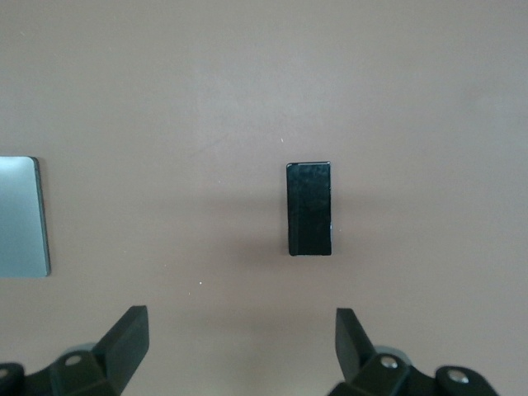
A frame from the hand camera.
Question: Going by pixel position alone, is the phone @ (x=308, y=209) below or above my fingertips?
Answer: above

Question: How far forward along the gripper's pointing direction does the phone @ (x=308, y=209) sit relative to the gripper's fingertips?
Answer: 14.5 in

